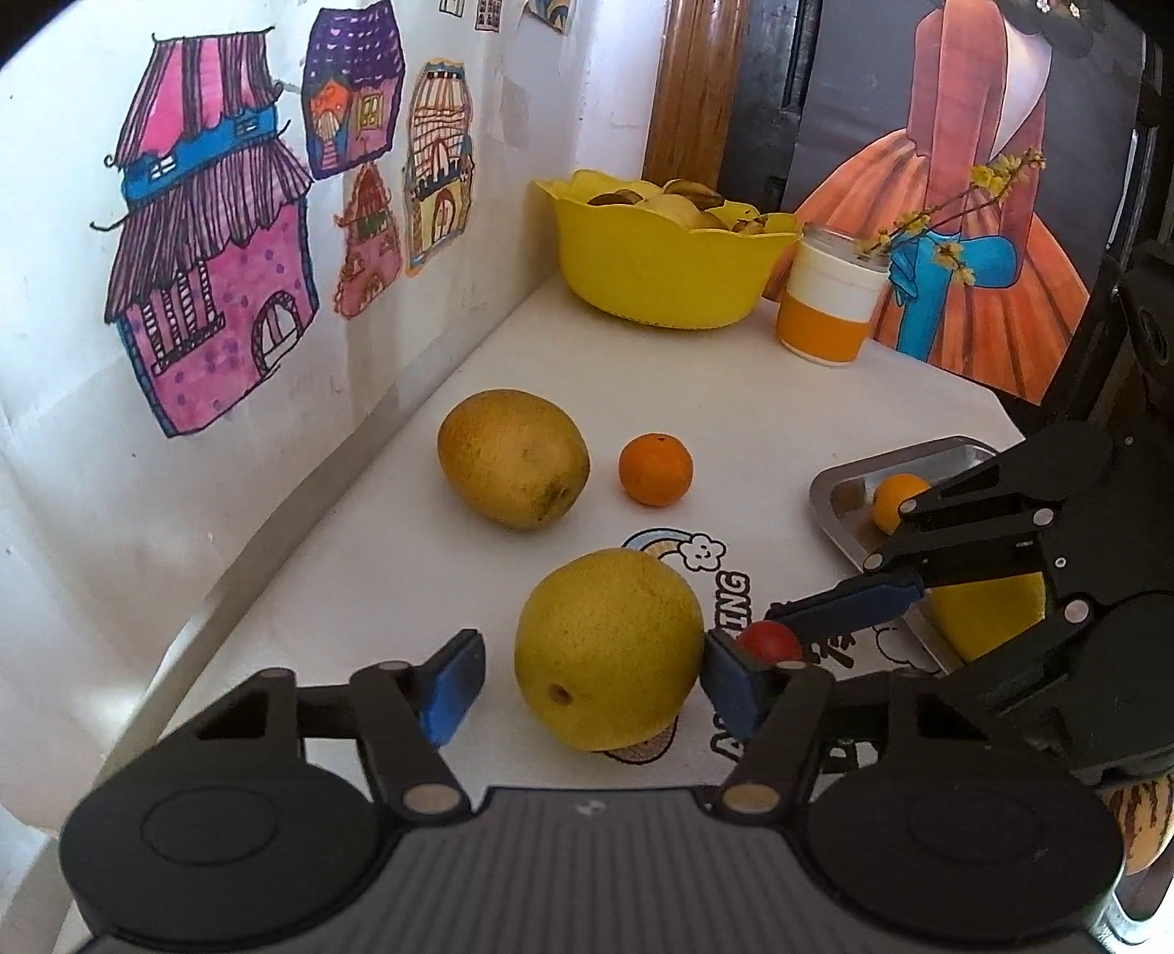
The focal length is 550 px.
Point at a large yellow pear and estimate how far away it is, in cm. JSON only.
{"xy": [610, 650], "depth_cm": 12.8}
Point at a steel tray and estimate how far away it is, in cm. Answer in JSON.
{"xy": [844, 507], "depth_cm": 25.9}
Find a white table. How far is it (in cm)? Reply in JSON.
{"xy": [734, 382], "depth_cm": 35.7}
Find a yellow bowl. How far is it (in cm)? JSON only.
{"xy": [661, 272], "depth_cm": 34.7}
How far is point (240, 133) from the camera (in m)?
0.097
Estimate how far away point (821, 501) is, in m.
0.248
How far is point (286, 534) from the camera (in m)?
0.178
